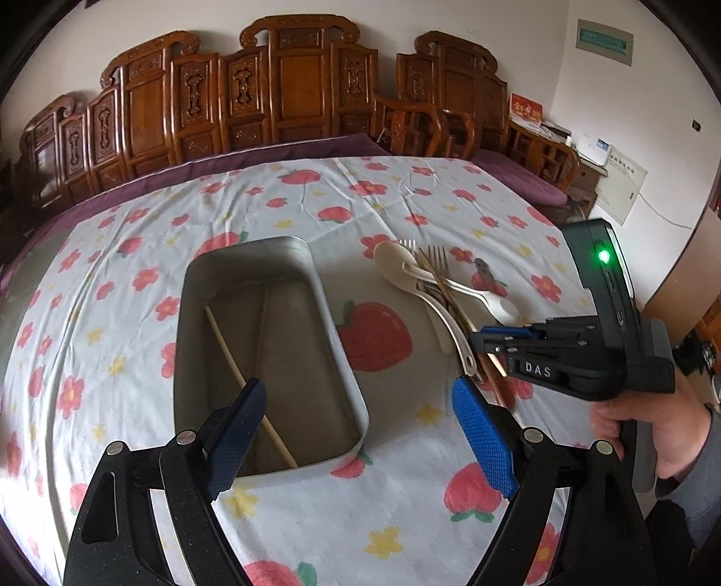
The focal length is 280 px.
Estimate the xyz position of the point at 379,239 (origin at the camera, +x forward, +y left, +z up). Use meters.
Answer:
(0.361, -0.026, 0.089)

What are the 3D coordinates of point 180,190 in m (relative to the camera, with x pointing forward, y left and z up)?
(0.453, 0.373, 0.243)

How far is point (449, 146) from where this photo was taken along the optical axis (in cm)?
82.5

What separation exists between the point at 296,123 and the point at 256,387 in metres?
1.223

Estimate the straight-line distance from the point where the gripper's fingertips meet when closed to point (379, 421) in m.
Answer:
0.092

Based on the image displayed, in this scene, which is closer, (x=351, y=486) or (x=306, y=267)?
(x=351, y=486)

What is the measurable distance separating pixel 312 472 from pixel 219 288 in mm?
210

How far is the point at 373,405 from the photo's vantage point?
0.694 ft

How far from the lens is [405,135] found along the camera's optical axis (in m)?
0.841

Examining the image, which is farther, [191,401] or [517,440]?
[191,401]

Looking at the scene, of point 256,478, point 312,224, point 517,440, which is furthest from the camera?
point 312,224

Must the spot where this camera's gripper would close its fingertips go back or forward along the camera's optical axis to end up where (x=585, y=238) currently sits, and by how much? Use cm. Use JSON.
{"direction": "back", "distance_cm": 1.9}

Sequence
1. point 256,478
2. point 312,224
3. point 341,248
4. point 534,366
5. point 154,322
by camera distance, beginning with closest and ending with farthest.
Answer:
point 256,478 → point 534,366 → point 154,322 → point 341,248 → point 312,224

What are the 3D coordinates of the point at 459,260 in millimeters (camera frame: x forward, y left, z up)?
(346, -131, 61)

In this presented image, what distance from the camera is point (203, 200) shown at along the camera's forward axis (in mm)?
421

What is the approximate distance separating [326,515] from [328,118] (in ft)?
4.246

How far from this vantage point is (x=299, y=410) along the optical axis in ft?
0.672

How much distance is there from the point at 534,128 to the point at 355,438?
1.935 meters

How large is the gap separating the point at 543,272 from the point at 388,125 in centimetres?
92.1

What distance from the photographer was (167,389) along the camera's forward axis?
198mm

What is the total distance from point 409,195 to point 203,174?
757mm

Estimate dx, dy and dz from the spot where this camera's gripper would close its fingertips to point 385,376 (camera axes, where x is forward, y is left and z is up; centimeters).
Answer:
(10.0, -2.2, -2.4)

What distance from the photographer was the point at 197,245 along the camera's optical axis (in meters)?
0.333

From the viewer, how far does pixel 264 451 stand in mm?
178

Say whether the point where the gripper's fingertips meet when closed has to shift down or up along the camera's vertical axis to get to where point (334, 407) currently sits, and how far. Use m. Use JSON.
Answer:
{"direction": "down", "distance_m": 0.045}

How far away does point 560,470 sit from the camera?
0.180 ft

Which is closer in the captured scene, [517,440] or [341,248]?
[517,440]
